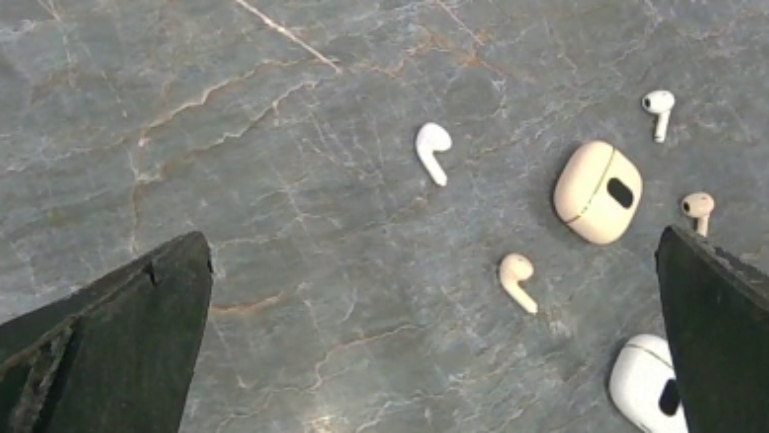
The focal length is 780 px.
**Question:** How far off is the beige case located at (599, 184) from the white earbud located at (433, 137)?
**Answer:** 0.093 metres

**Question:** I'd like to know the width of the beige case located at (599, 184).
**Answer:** 0.046 metres

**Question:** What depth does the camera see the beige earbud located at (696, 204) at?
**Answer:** 0.455 metres

